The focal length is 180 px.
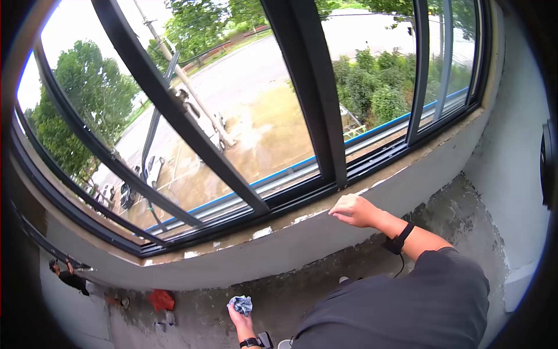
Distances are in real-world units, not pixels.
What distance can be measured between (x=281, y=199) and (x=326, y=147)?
0.972ft

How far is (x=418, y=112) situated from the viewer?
49.6 cm

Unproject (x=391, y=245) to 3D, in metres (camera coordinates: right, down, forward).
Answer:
(0.309, 0.223, 0.398)

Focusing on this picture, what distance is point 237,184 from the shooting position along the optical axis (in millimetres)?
523

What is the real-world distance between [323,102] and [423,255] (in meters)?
0.42

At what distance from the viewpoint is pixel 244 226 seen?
724 millimetres

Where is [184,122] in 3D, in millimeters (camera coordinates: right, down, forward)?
(-208, -91, 334)

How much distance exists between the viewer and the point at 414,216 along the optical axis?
1.35m

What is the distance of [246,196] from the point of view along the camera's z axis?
0.58 meters

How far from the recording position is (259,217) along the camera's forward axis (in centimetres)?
71.4

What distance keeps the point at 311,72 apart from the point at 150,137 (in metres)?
0.90

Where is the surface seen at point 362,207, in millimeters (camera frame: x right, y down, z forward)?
(217, 111, 439)

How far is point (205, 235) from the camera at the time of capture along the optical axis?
71.6 cm

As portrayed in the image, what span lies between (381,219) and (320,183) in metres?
0.31

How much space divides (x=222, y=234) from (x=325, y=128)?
2.007 feet

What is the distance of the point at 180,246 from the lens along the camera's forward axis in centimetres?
72.9

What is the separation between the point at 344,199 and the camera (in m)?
0.50
